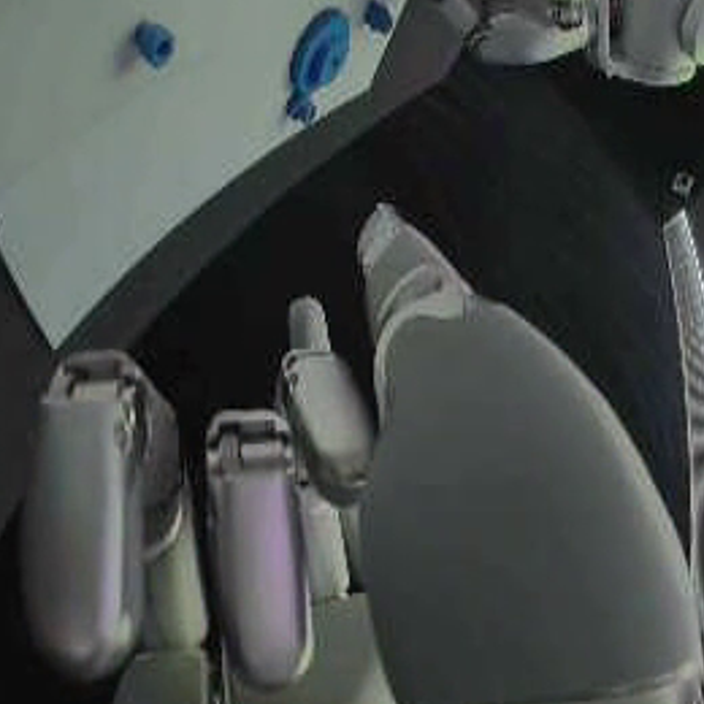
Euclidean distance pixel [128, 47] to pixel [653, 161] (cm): 315.7
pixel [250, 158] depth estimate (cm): 29.1
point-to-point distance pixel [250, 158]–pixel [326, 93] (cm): 10.2
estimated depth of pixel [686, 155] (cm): 185.9
